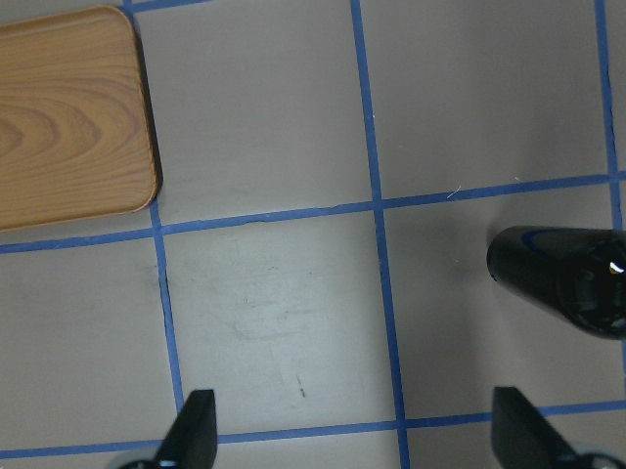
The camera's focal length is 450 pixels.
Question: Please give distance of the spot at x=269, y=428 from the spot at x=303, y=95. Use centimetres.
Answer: 36.4 centimeters.

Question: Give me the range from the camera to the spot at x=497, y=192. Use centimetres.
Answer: 46.9 centimeters.

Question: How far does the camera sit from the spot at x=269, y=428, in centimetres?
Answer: 49.9 centimeters.

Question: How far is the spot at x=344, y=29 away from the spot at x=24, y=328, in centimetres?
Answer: 48.3 centimeters.

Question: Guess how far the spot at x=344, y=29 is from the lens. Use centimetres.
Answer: 46.9 centimeters.

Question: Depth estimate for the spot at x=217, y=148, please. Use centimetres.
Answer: 48.5 centimeters.

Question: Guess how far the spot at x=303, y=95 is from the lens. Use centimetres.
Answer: 47.6 centimeters.

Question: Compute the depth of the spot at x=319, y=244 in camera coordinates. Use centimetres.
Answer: 48.4 centimeters.

